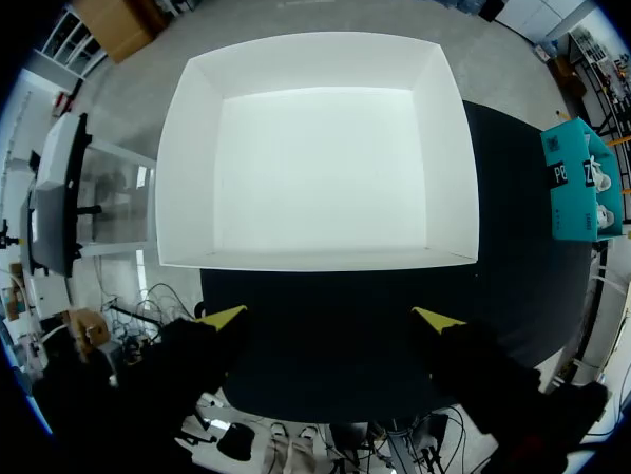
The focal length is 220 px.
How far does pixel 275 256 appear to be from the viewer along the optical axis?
322mm

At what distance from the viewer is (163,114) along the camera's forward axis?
3.870ft

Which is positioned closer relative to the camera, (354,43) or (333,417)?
(354,43)

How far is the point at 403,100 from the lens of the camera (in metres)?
0.328

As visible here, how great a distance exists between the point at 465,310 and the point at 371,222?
25.9 centimetres

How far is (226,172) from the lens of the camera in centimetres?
35.5

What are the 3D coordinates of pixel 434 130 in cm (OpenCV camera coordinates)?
(18.0, -16.3, 27.6)

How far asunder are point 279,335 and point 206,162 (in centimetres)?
32.4

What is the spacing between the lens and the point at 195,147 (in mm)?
294

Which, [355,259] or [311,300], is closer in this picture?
[355,259]

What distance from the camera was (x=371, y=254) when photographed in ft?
1.007

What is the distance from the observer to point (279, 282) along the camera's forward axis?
359 millimetres

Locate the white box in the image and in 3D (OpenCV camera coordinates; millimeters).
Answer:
(186, 175), at (-191, -89, 279)

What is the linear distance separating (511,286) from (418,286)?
245 millimetres

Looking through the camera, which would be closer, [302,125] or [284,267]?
[284,267]

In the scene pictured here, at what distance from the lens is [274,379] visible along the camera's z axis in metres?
0.369

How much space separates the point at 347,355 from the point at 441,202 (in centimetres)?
30.1

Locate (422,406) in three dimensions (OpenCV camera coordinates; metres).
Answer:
(0.237, 0.390, 0.351)
